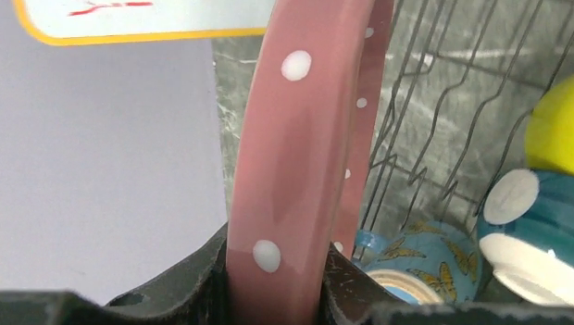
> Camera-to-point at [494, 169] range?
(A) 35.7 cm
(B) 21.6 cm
A
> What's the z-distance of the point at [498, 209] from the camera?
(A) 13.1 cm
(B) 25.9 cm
B
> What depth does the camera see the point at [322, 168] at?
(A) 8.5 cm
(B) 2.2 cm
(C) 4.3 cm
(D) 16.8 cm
A
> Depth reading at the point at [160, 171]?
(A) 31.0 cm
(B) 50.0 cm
B
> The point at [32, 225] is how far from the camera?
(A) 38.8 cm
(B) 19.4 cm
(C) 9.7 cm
A
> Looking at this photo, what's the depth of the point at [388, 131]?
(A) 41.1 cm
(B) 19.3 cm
A
